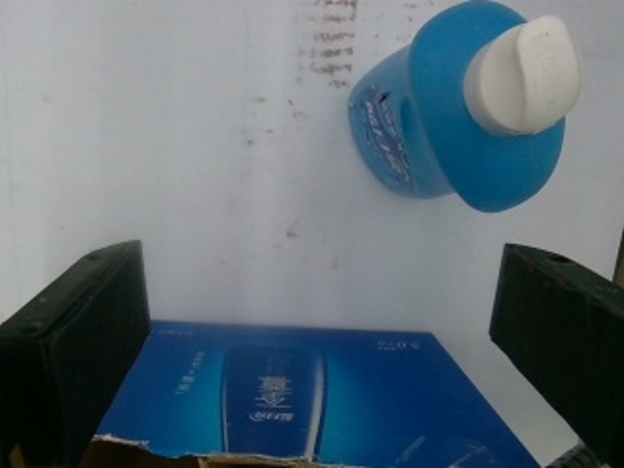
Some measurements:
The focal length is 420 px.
Q: Straight-line distance, the spot at pixel column 71, row 375 to the spot at pixel column 568, row 155?
(A) 1330 millimetres
(B) 875 millimetres
(C) 379 millimetres
(D) 576 millimetres
A: (C)
Q: Estimate the camera's range to the spot at pixel column 160, row 34.
(A) 899 millimetres
(B) 526 millimetres
(C) 307 millimetres
A: (C)
Q: Give the 3D distance separating the spot at pixel column 160, row 34 and the spot at pixel column 256, row 32.
(A) 332 millimetres
(B) 33 millimetres
(C) 72 millimetres
(D) 154 millimetres
A: (C)
Q: Is the spot at pixel column 476, row 145 further back in the scene than the spot at pixel column 412, row 439?
(A) No
(B) Yes
A: (A)
Q: how far away is the spot at pixel column 568, row 155 from the camera in this shot
(A) 347 millimetres
(B) 230 millimetres
(C) 153 millimetres
(D) 101 millimetres
A: (A)
Q: what is distance of the spot at pixel column 71, row 375 to the camera
(A) 64 millimetres
(B) 309 millimetres
(C) 183 millimetres
(D) 109 millimetres
A: (A)
Q: If I'm looking through this camera, how far away is the spot at pixel column 213, row 41?
(A) 503 millimetres
(B) 311 millimetres
(C) 813 millimetres
(D) 1314 millimetres
A: (B)
